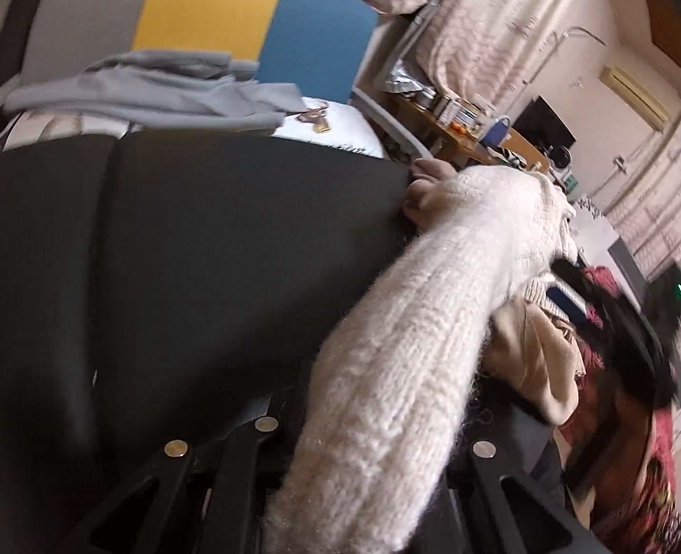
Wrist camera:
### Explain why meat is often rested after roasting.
Resting lets the juices redistribute so the meat stays moist when it is cut.

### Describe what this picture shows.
A cream knitted item stretches across a black surface in a room with a grey garment on a bed, patterned curtains and a desk in the background.

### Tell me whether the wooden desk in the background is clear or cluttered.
The desk is cluttered with many items.

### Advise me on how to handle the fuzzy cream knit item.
Grip gently, avoid snagging the yarn

### For this image, is the camera closer to the grey-blue garment at x=144, y=94 or not, when compared with the spot at pixel x=301, y=238? Write 1 for yes and 0 for no.
0

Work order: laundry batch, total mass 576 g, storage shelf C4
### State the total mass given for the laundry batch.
576 g

